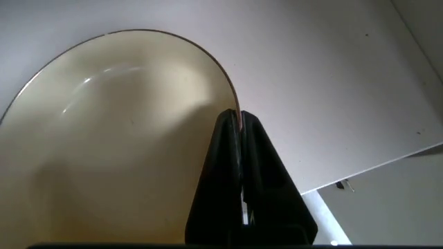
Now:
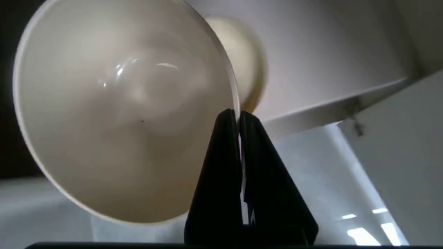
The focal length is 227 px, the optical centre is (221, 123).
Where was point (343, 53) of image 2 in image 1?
[360, 98]
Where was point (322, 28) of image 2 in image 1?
[321, 58]
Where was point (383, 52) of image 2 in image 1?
[419, 97]
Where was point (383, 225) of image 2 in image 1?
out of view
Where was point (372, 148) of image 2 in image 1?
[361, 207]
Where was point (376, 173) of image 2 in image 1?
[363, 233]
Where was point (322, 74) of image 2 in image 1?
[332, 133]
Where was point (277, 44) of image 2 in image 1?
[251, 81]
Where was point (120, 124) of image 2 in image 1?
out of view
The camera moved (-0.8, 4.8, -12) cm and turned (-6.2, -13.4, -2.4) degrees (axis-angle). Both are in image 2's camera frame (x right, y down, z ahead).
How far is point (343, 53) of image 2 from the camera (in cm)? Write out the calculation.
Same point in image 1: (360, 98)
Lens distortion: small
Corrected for the turn = (360, 98) rotated by (6.2, 13.4, 2.4) degrees = (453, 73)
Disparity in x = 453 − 343 = 110 px
Pixels from centre = 453 − 221 = 232 px
Depth = (focal length × move right − pixels from centre × move ahead) / disparity = (227 × (-0.8) − 232 × (-12)) / 110 = (-181.6 − (-2784)) / 110 = 2602.4 / 110 = 23.7 cm
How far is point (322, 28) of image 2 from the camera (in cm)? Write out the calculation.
Same point in image 1: (321, 58)
Lens distortion: small
Corrected for the turn = (321, 58) rotated by (6.2, 13.4, 2.4) degrees = (403, 24)
Disparity in x = 403 − 322 = 81 px
Pixels from centre = 403 − 221 = 182 px
Depth = (focal length × move right − pixels from centre × move ahead) / disparity = (227 × (-0.8) − 182 × (-12)) / 81 = (-181.6 − (-2184)) / 81 = 2002.4 / 81 = 24.7 cm
